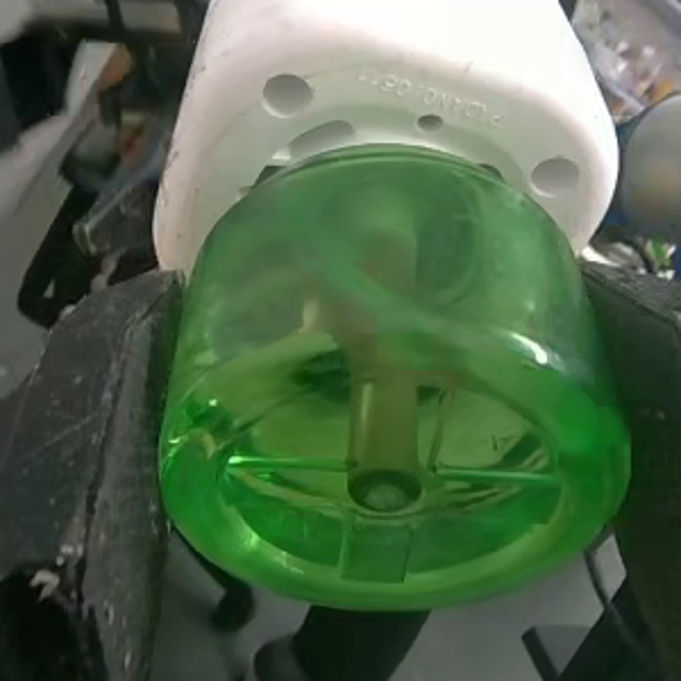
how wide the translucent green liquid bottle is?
My estimate is 40 mm.

